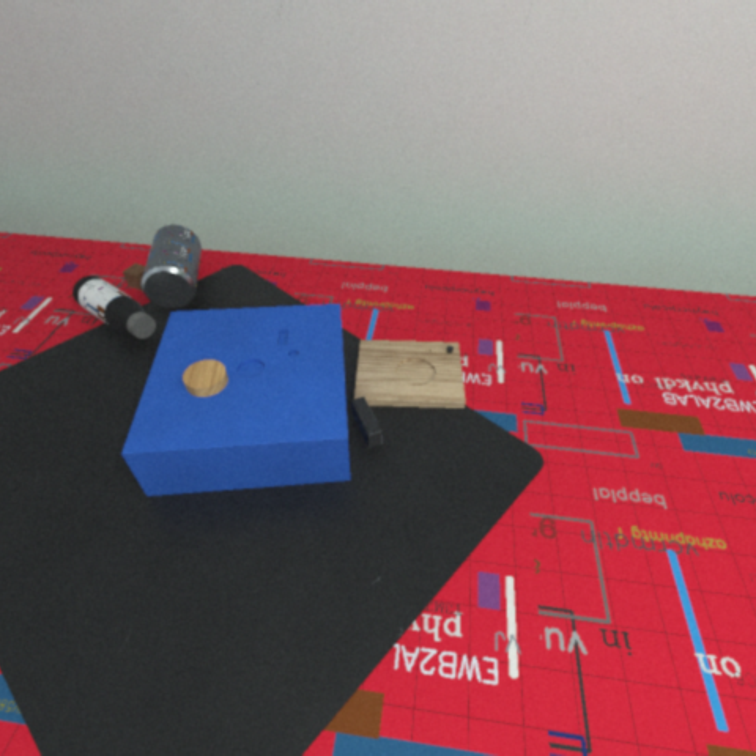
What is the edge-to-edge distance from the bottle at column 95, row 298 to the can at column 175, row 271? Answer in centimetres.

1.5 cm.

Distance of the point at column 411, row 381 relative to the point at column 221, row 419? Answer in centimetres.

22.1 cm.

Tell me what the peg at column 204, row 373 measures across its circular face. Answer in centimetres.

4.0 cm.

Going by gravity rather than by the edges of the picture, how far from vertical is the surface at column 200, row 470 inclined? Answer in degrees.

0°.

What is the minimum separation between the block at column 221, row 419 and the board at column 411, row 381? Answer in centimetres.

0.9 cm.

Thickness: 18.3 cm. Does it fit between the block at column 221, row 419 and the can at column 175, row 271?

No.

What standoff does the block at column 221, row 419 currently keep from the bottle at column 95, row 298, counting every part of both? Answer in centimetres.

5.8 cm.

